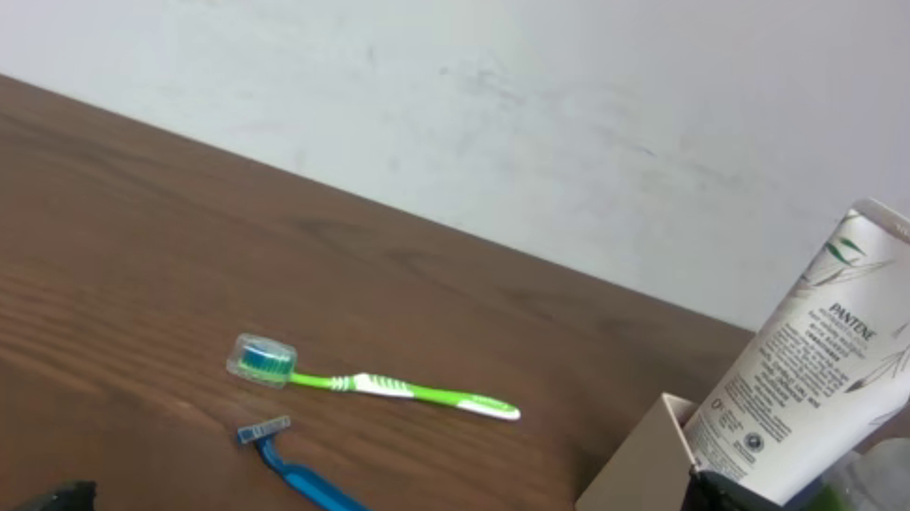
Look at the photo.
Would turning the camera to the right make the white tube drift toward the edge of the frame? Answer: No.
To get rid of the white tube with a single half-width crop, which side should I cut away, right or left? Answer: Right.
